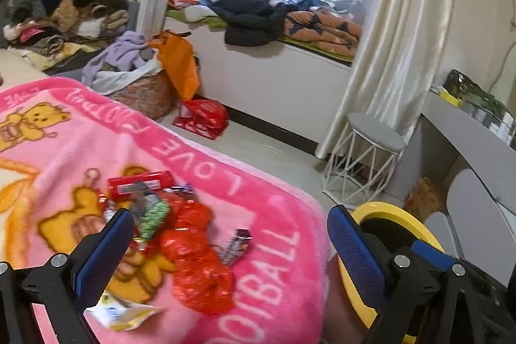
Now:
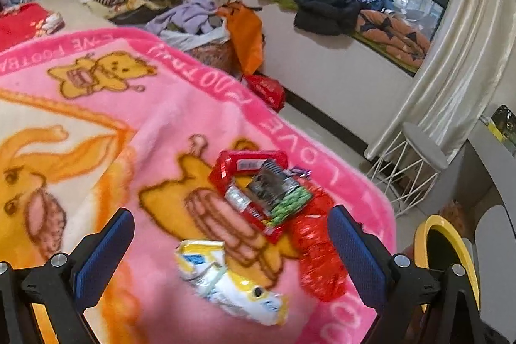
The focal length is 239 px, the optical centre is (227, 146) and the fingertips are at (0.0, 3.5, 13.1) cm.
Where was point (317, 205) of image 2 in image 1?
[184, 217]
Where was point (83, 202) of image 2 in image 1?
out of view
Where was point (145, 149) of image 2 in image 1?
[44, 187]
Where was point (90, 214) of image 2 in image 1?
[1, 243]
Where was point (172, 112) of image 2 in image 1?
[72, 151]
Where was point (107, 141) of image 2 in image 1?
[21, 184]
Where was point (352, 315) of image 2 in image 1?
[251, 328]
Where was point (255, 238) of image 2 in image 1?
[133, 255]
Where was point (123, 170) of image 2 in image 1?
[25, 206]
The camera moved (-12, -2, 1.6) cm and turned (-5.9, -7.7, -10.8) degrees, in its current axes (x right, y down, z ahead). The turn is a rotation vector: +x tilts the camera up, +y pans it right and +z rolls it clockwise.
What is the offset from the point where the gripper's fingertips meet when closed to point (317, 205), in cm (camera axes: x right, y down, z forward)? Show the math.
Match in image 1: (184, 217)
Lens distortion: too large to triangulate
Estimated depth ≈ 23.8 cm
Right of the camera ≈ 9.7 cm
Down from the camera ≈ 6.3 cm
From the fingertips = (right, down, depth) − fingertips = (9.7, 6.3, 23.8) − (0.0, 3.5, 13.1) = (9.7, 2.8, 10.7) cm
Is that point where the fingertips would close? no
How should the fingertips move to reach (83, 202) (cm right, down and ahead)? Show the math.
Match in image 1: out of view, so can't triangulate
Estimated depth ≈ 19.1 cm
Right of the camera ≈ -13.6 cm
Down from the camera ≈ 5.3 cm
From the fingertips = (right, down, depth) − fingertips = (-13.6, 5.3, 19.1) − (0.0, 3.5, 13.1) = (-13.6, 1.8, 6.0) cm
Is that point where the fingertips would close? no
